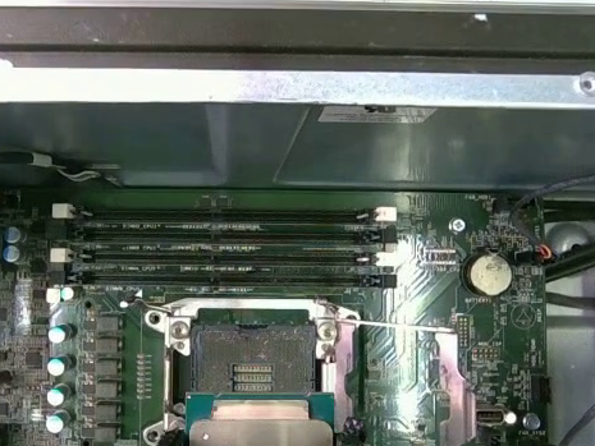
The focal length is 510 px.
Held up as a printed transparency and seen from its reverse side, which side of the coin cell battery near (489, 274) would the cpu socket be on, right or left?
Right

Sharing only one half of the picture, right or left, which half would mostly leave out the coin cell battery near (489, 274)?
Left

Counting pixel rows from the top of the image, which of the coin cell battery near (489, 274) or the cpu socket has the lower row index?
The coin cell battery

